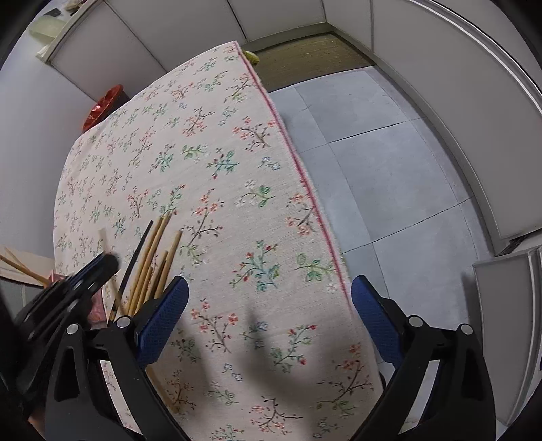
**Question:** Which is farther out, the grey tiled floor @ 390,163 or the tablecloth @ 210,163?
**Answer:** The grey tiled floor

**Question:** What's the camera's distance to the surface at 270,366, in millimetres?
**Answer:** 154 millimetres

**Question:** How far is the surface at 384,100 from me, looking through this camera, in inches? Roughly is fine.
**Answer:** 21 inches

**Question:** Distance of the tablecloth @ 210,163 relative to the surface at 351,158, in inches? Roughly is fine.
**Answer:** 16 inches

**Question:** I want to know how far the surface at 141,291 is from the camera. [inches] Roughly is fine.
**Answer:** 8 inches

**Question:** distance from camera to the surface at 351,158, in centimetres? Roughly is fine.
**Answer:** 51 centimetres

